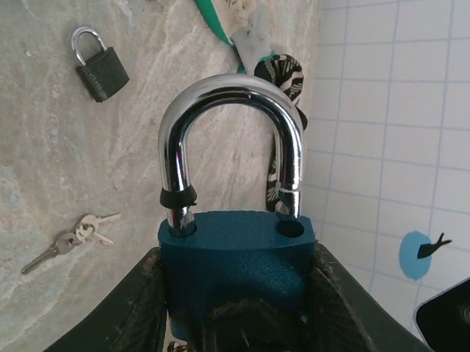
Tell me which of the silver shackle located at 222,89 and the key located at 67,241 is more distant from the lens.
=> The key sits farther back.
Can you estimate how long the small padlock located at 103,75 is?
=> It's 2 inches long.
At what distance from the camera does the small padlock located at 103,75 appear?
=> It's 10 inches away.
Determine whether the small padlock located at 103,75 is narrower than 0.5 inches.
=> No
